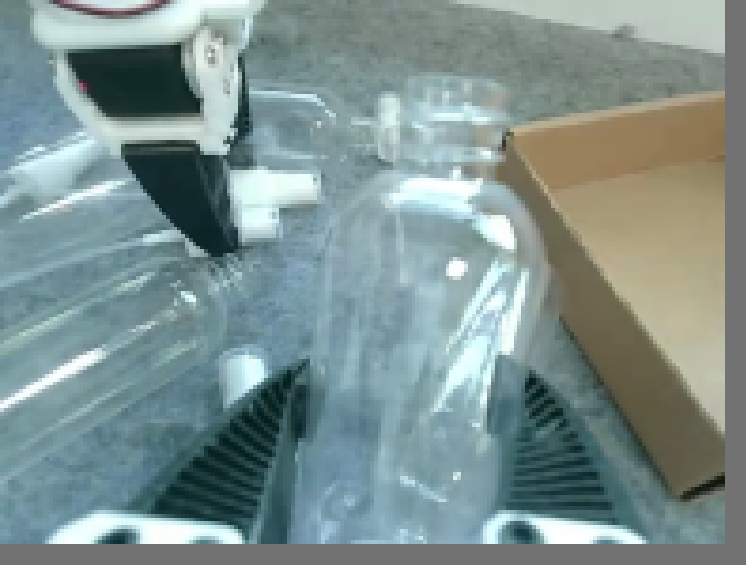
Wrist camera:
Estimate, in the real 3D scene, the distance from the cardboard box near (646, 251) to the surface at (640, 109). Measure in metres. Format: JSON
{"estimate_m": 0.066}

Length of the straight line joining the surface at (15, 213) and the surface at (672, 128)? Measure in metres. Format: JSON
{"estimate_m": 0.317}

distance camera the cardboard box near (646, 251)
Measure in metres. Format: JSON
{"estimate_m": 0.237}

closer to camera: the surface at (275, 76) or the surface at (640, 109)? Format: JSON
{"estimate": "surface at (640, 109)"}

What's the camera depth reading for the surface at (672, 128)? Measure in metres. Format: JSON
{"estimate_m": 0.253}

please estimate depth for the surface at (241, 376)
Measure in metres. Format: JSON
{"estimate_m": 0.174}

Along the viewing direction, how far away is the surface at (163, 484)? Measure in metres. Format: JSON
{"estimate_m": 0.090}

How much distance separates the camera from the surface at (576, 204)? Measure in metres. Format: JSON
{"estimate_m": 0.253}

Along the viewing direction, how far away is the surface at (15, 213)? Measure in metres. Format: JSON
{"estimate_m": 0.238}

